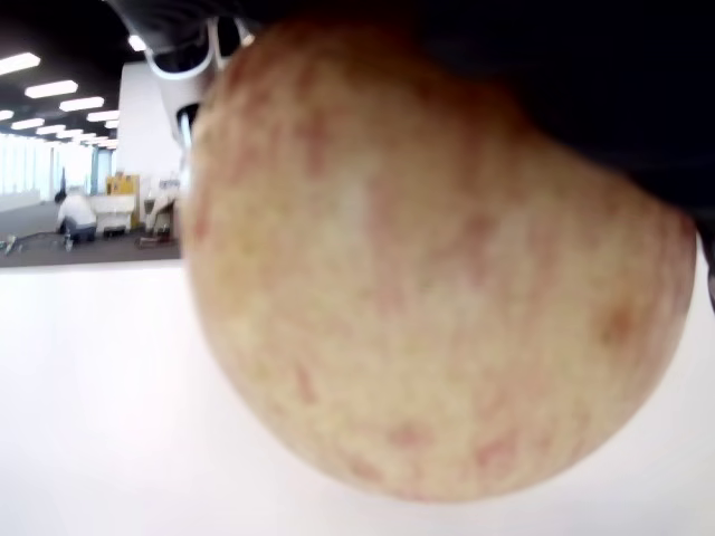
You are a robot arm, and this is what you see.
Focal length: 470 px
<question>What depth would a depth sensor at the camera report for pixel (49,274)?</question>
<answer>44.8 cm</answer>
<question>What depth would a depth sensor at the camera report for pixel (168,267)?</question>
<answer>47.6 cm</answer>
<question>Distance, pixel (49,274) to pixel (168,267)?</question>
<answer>15.6 cm</answer>
